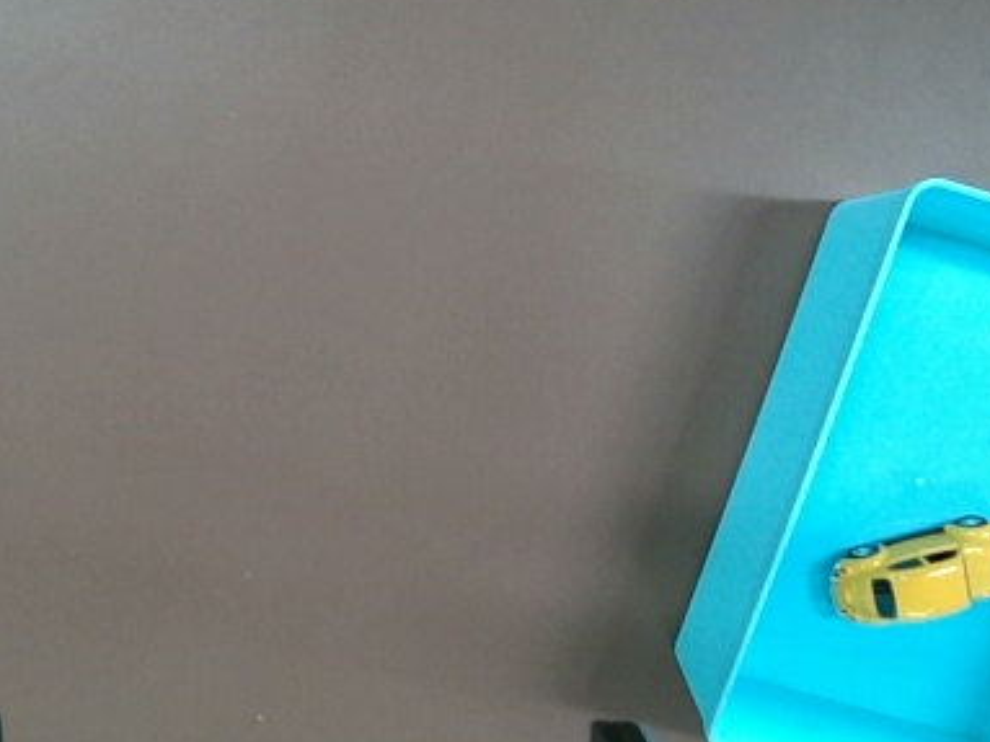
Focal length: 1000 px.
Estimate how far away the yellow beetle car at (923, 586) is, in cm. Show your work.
True size ~ 4.9 cm
Edge pixels: (910, 537), (933, 619)
Size in the image = sqrt((933 - 910)**2 + (619 - 537)**2) = 85 px
Depth = focal length * true size / size in the image = 1000 * 4.9 / 85 = 57.6 cm
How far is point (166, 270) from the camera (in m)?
0.59
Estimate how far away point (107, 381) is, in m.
0.60
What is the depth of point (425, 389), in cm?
60.6
